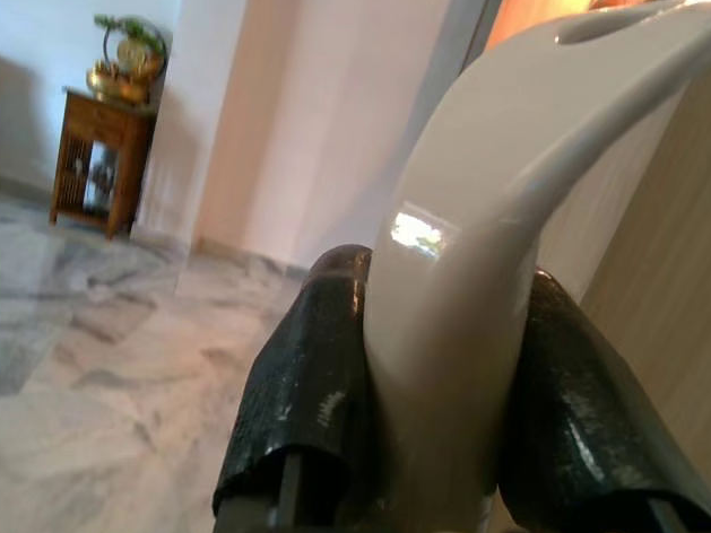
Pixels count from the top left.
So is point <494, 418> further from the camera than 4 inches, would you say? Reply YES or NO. NO.
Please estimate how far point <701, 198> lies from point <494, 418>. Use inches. Best guess: 36.8 inches.
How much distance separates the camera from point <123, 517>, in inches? Roughly 39.7 inches from the viewpoint.
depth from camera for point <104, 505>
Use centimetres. Depth: 102.5 centimetres.
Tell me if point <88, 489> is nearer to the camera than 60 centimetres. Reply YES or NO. NO.
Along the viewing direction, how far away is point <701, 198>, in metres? Depth: 0.785 metres.
